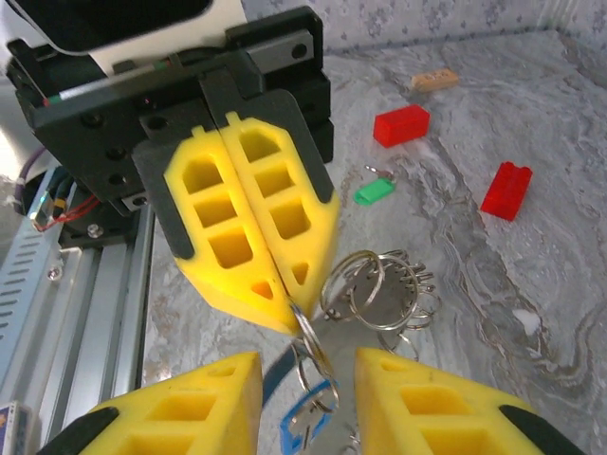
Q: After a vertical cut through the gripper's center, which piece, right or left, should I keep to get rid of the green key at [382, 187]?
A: Left
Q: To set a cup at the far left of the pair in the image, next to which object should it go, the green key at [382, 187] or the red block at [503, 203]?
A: The green key
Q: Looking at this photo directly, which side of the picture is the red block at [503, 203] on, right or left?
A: Right
